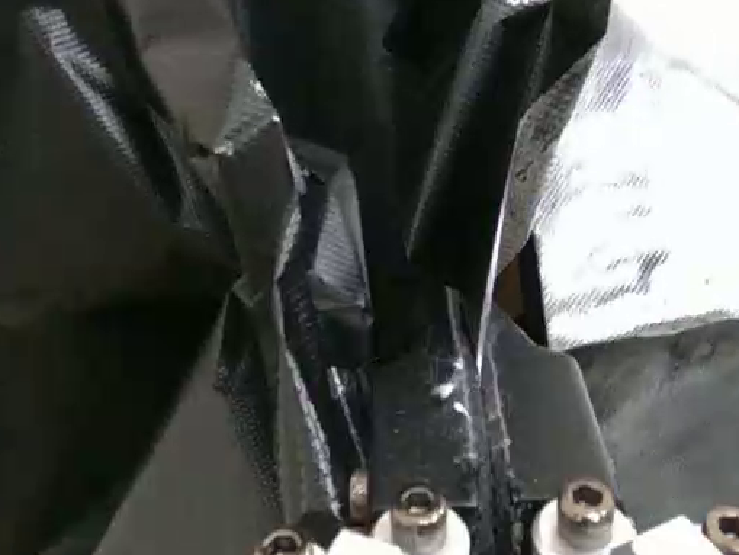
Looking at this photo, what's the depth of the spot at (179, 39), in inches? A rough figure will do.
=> Depth: 5 inches.
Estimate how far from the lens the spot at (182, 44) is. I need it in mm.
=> The camera is 125 millimetres from the spot at (182, 44).
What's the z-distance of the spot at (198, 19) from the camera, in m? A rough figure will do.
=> About 0.12 metres.
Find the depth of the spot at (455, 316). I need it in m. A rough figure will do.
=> It's 0.13 metres away.
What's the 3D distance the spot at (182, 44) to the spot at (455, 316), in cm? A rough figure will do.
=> It's about 6 centimetres.
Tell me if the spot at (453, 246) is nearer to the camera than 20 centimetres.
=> Yes
